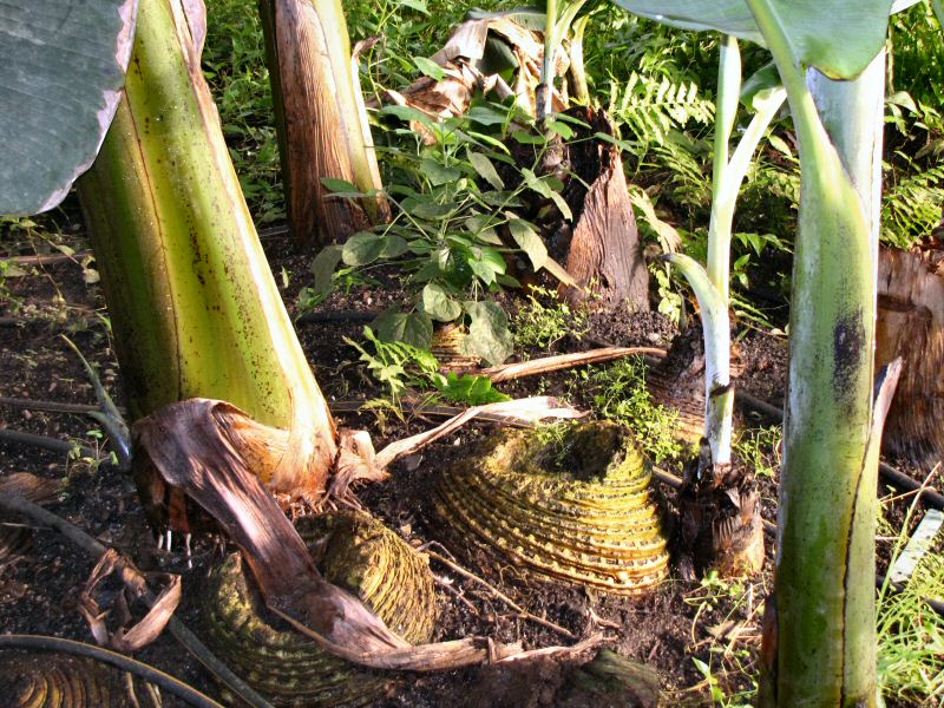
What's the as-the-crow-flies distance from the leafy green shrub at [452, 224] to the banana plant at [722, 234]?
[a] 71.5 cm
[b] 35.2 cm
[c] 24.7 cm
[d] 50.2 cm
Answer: a
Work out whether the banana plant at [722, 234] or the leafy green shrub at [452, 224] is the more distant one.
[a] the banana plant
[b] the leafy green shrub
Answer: b
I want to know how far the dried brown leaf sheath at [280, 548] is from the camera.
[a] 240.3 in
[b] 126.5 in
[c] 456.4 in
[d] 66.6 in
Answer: d
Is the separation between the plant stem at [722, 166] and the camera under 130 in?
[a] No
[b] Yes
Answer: b
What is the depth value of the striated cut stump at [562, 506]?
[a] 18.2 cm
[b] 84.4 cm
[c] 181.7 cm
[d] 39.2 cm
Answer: c
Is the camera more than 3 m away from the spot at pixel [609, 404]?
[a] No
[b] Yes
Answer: a
